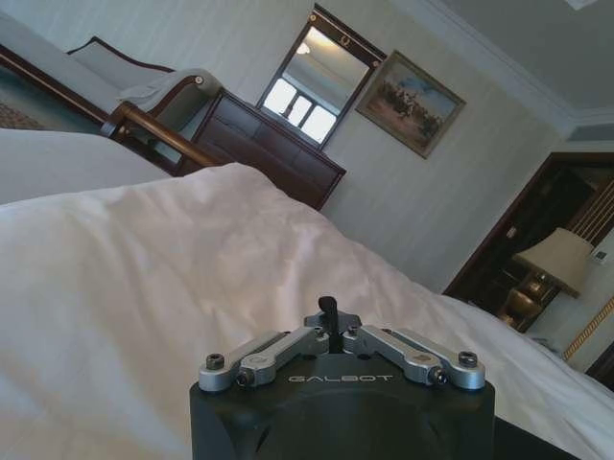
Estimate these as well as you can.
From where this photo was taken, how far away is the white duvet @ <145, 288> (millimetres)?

Around 304 millimetres.

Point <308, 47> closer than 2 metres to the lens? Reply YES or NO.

NO.

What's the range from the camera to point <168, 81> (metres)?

Around 2.562 metres.

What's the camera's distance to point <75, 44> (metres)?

Around 3.069 metres.

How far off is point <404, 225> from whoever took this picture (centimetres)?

Around 355.2 centimetres.

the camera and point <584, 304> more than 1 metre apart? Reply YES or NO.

YES.

